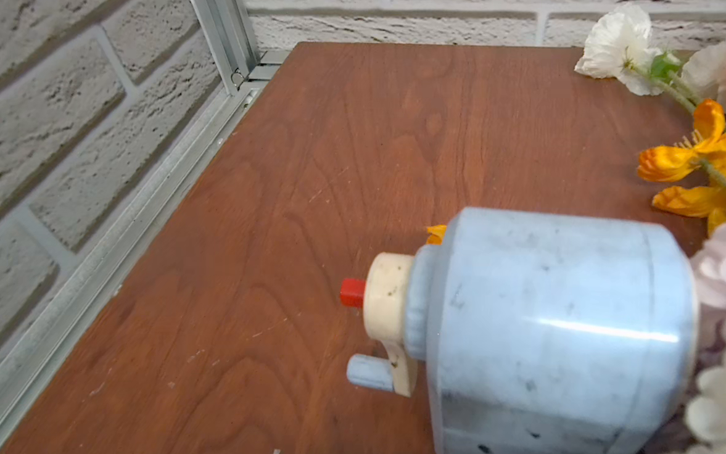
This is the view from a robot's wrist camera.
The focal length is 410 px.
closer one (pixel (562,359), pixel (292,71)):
pixel (562,359)
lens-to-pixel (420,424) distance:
15.8 cm
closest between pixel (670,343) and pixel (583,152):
pixel (670,343)
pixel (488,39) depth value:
40.2 cm
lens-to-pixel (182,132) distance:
41.8 cm
